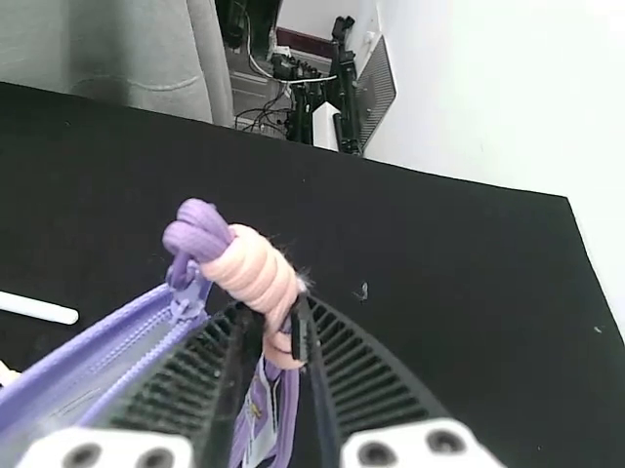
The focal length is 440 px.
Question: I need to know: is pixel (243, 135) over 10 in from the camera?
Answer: yes

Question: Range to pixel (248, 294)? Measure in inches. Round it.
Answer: Its depth is about 5 in.

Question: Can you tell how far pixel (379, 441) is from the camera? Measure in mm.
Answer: Looks like 78 mm.

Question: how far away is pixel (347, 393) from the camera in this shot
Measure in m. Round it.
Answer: I'd estimate 0.09 m.

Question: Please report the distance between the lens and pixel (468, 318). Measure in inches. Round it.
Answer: Approximately 17 in.

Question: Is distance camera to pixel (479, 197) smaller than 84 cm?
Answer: yes

